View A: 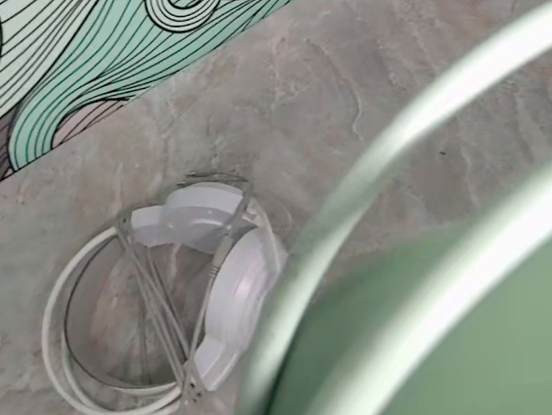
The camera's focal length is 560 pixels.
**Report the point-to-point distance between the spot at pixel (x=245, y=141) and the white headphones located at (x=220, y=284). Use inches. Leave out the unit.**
9.0

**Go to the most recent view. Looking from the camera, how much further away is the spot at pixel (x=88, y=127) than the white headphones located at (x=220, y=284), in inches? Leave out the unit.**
9.0

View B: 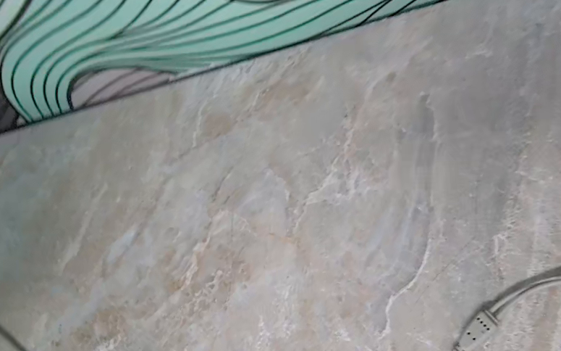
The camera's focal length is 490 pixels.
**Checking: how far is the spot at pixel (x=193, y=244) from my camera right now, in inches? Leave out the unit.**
15.9

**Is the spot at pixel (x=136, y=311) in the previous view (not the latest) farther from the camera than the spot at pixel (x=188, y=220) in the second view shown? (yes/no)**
yes

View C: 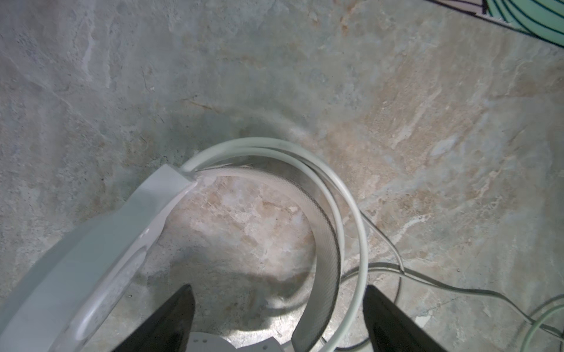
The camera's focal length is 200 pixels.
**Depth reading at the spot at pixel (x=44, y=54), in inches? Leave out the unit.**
6.3

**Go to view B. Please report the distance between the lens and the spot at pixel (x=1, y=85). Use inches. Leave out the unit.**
20.8

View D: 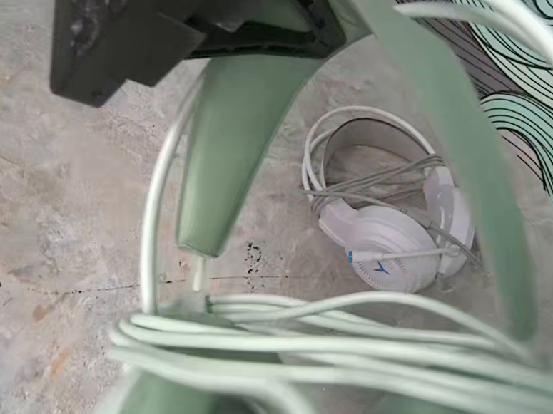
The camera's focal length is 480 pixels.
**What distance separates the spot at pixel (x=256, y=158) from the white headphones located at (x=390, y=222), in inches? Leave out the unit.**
10.5

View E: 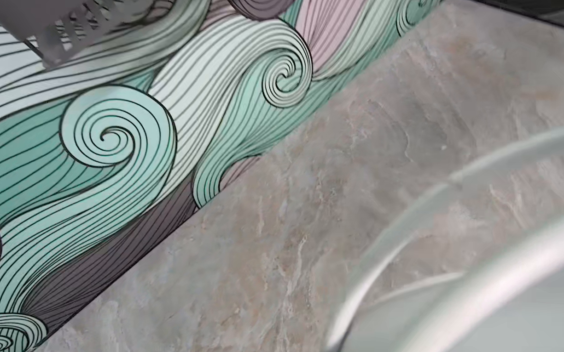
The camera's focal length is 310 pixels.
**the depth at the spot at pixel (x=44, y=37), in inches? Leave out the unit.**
11.3

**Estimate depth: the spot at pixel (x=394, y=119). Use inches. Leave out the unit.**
21.8

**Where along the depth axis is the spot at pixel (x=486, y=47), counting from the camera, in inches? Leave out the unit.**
22.1

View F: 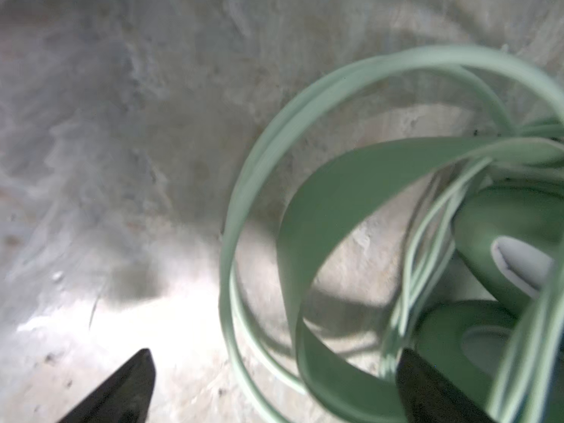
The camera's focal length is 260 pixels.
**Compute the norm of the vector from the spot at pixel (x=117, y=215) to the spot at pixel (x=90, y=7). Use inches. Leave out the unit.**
2.7

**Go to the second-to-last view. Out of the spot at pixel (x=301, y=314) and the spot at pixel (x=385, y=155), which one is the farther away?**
spot at pixel (x=385, y=155)

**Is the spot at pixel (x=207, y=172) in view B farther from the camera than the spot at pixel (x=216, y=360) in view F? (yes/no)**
yes

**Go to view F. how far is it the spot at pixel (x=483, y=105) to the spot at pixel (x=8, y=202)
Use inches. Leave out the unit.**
9.4

